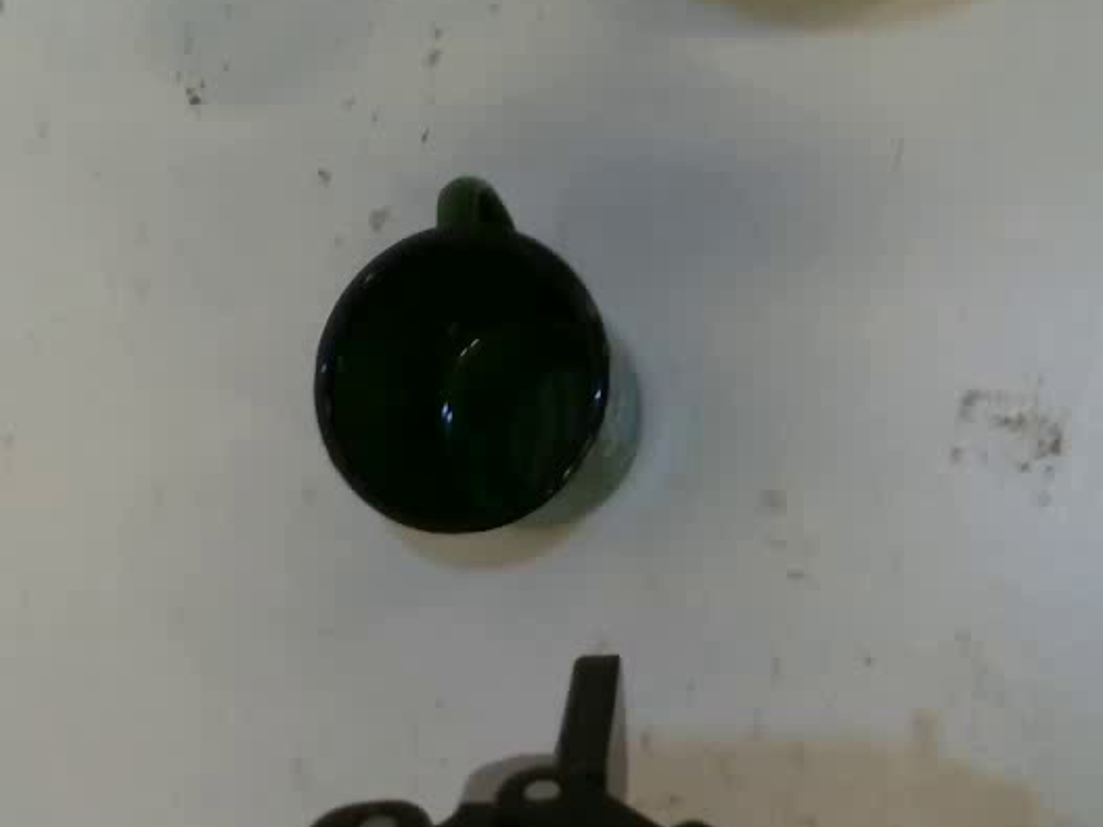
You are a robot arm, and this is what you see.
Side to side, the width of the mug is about 4.0 inches.
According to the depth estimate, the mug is 17.7 inches from the camera.
